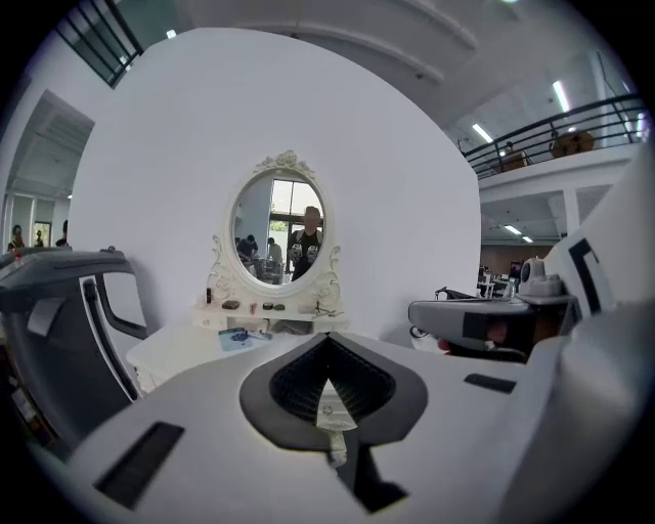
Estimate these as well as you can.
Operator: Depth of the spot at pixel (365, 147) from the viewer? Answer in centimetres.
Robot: 74.9 cm.
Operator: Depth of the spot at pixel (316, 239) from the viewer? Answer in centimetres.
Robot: 74.6 cm.
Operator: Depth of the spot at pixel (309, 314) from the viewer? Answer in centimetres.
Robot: 67.4 cm.
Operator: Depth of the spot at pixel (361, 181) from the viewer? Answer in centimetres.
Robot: 75.9 cm.
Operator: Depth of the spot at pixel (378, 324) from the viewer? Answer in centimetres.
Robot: 84.5 cm.
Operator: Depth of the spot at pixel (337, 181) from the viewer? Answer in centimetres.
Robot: 73.1 cm.
